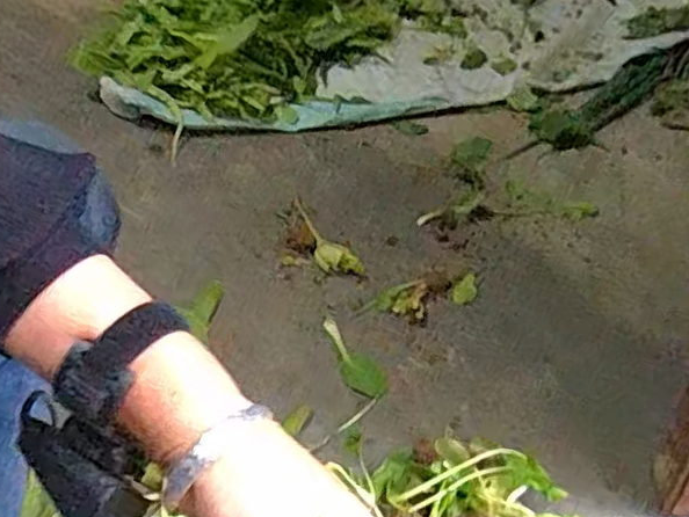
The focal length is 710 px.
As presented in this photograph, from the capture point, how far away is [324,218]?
33.87 inches

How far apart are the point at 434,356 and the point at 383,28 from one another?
0.63 m

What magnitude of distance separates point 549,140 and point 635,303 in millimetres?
294

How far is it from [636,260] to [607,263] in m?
0.03

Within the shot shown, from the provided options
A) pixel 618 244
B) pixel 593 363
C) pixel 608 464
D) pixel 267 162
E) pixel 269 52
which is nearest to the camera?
pixel 608 464

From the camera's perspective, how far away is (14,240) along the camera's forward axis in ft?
1.12

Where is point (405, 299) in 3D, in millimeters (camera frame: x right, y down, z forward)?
(63, 43, 726)

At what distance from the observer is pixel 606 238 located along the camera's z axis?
2.561 feet

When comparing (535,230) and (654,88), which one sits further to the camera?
(654,88)

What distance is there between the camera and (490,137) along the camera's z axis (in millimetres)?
943

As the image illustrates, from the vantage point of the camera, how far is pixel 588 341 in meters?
0.67

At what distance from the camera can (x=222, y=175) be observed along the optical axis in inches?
36.83

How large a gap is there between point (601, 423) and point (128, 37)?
881 mm

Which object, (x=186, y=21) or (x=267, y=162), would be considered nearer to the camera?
(x=267, y=162)

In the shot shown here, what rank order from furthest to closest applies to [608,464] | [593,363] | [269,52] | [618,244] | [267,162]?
[269,52], [267,162], [618,244], [593,363], [608,464]

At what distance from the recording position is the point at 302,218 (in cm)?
83.4

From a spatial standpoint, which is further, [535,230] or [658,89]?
[658,89]

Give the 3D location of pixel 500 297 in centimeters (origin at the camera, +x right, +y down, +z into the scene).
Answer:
(16.3, 4.1, 73.5)

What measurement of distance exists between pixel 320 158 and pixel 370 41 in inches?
9.81

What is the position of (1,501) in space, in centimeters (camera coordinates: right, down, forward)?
(-25.0, 17.8, 50.7)

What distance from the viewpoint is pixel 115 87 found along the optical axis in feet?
3.38

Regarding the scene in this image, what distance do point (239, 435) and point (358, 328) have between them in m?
0.41

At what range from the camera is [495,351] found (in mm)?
675
